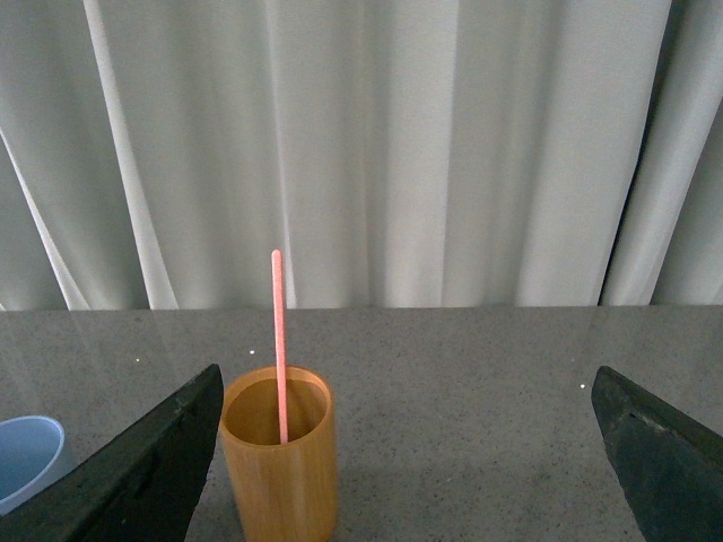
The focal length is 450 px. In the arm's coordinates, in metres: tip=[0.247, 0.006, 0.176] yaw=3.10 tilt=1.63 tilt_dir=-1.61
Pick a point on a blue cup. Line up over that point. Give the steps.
Blue cup: at (36, 456)
Where the gripper would land: below the image
Gap right in the image ≈ -0.259 m
Gap up in the image ≈ 0.155 m
Image right, in the arm's axes = (cos(yaw), sin(yaw)) = (cos(3.10), sin(3.10)) = (-0.999, 0.042)
Image up, in the arm's axes = (-sin(yaw), cos(yaw)) = (-0.042, -0.999)
Move = gap right × image right + gap up × image up = -0.259 × (-0.999, 0.042) + 0.155 × (-0.042, -0.999) = (0.252, -0.166) m
New position = tip + move = (0.247, 0.006) + (0.252, -0.166) = (0.499, -0.160) m
Length of the move = √(0.252² + (-0.166)²) = 0.302 m
Lined up before moving (within 0.02 m)? 0.302 ≥ 0.02, so no
